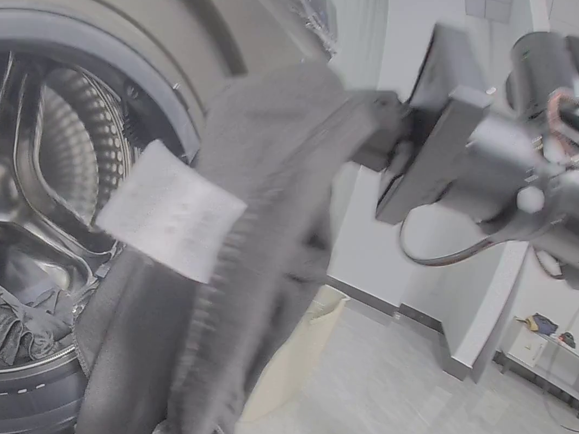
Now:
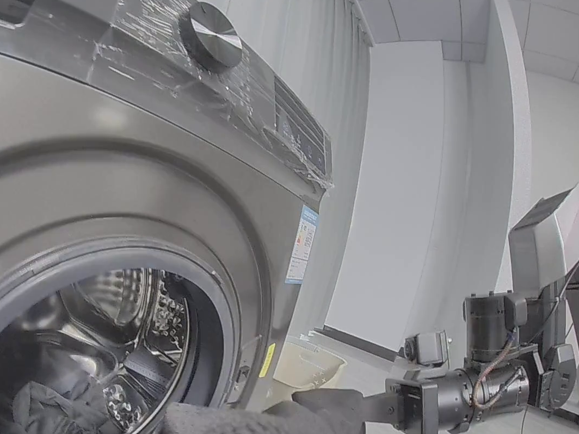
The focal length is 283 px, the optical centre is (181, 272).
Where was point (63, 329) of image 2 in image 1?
[24, 226]
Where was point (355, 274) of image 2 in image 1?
[361, 222]
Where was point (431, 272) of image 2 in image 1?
[439, 226]
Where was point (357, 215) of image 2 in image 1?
hidden
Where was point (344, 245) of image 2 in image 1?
[351, 190]
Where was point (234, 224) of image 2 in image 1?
[207, 39]
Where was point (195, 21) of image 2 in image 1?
out of view
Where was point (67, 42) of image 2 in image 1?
out of view
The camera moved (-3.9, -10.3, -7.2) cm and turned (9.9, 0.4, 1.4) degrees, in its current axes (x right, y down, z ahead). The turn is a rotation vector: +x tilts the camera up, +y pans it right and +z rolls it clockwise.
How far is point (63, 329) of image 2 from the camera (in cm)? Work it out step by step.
Match in image 1: (24, 226)
Lens distortion: too large to triangulate
Estimated depth: about 49.3 cm
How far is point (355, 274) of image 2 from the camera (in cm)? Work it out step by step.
Match in image 1: (361, 222)
Lens distortion: too large to triangulate
Estimated depth: about 207.0 cm
